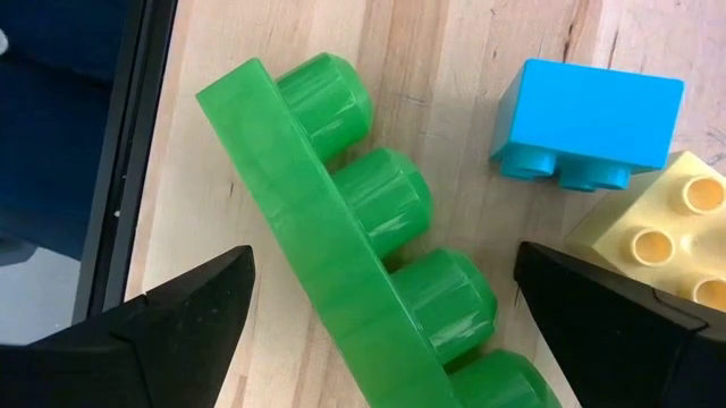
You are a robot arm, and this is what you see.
[INFO] range to the pale yellow block at (658, 228) (cm): 8.1
[INFO] distant one of the blue block at (584, 126), the spot at pixel (496, 128): spot at pixel (496, 128)
[INFO] the long green block at (363, 261) z distance from camera (cm): 8.1
[INFO] the spot at pixel (260, 173) distance to camera (cm): 8.4
[INFO] the spot at pixel (242, 192) range from camera (cm): 12.0
[INFO] the spot at pixel (479, 109) depth from viewpoint (cm): 10.8
